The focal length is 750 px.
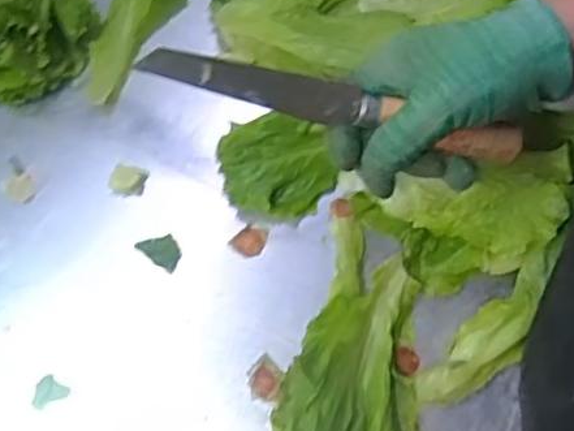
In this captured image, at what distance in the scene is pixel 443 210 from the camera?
48.0 cm

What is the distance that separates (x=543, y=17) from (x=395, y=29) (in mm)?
124

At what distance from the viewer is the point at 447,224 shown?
480 millimetres

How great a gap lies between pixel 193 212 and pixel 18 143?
12.9 cm

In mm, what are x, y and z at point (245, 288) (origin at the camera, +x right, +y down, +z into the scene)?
(-26, 45, 494)

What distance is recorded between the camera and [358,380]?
0.46 meters

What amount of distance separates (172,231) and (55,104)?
4.88 inches

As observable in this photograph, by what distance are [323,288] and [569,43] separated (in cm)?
22.2

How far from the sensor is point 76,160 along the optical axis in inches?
20.31

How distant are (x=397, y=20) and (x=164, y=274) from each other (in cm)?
22.3

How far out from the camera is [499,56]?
1.162 feet

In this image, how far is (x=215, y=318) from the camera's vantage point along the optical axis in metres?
0.49

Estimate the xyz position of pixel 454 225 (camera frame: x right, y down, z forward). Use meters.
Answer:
(0.107, 0.006, 0.479)

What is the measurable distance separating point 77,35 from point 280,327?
0.24 m

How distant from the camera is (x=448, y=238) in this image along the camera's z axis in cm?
48.1

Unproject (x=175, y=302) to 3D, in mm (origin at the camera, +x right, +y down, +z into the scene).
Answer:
(-71, 54, 498)

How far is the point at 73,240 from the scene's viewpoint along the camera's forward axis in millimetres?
507

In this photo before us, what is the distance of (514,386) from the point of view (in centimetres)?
50.7
